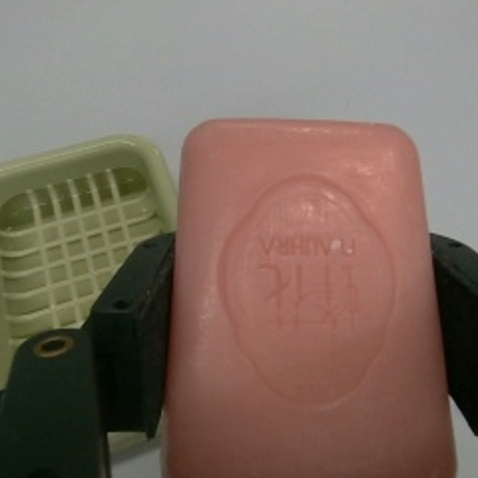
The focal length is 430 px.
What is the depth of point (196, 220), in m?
0.08
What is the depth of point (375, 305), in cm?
7.7
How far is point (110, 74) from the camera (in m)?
0.25
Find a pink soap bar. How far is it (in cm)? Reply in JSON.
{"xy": [307, 389], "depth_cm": 7.3}
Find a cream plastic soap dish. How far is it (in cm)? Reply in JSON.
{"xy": [62, 208], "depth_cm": 19.4}
